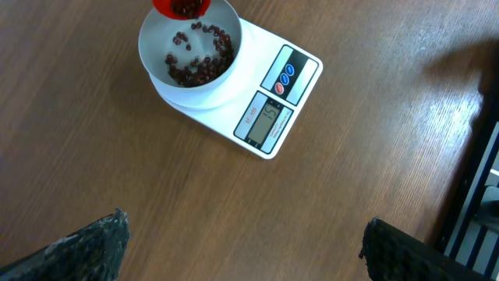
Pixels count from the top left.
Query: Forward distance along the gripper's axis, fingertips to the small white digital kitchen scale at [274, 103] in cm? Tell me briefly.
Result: Still 25 cm.
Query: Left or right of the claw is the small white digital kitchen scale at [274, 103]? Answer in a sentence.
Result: Pretty sure it's right.
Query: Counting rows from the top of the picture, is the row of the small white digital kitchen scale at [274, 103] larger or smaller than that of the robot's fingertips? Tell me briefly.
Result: The row number is smaller for the small white digital kitchen scale at [274, 103].
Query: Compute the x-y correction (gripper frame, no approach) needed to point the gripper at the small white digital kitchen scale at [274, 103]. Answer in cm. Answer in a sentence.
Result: It's 3 cm right and 3 cm down in the gripper's frame.
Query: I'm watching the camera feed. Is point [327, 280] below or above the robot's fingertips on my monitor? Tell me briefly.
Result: Point [327, 280] appears below the robot's fingertips in the photo.
